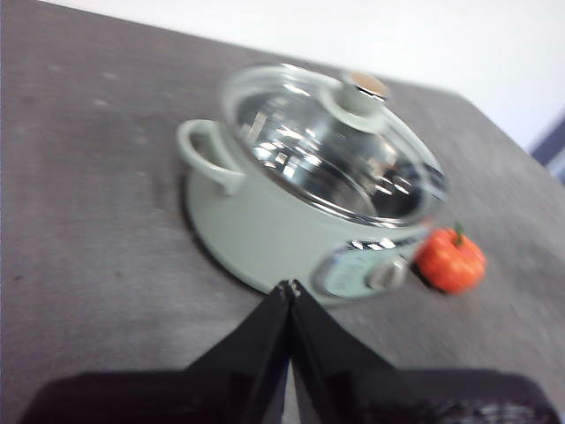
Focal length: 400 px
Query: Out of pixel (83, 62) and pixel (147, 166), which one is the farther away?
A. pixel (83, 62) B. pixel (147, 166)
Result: A
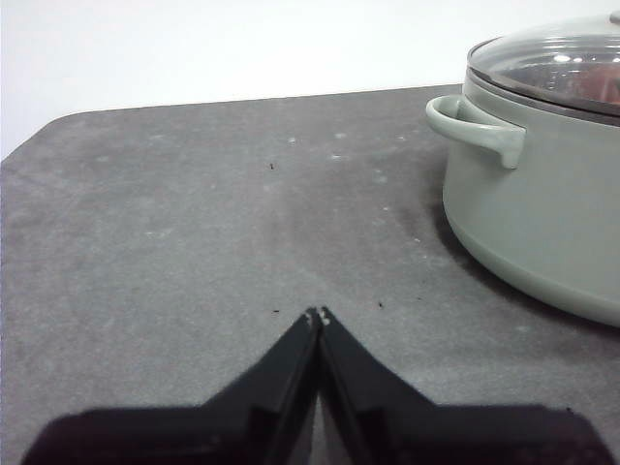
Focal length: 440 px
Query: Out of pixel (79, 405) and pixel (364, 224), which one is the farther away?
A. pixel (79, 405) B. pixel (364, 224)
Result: B
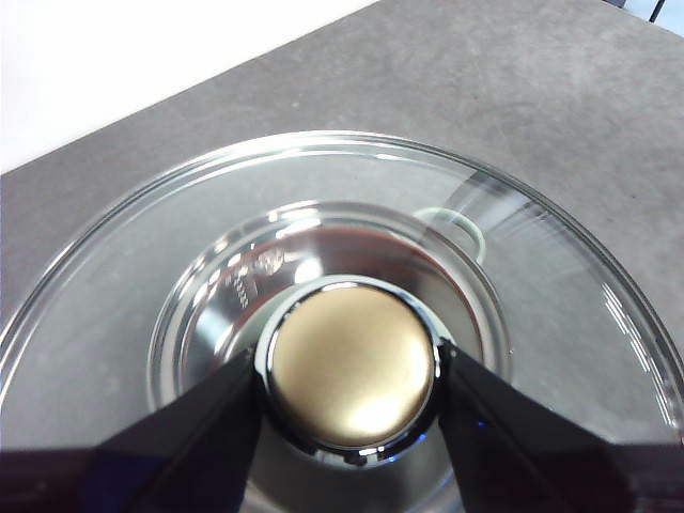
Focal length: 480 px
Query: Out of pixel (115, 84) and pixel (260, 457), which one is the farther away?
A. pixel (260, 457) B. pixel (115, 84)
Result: B
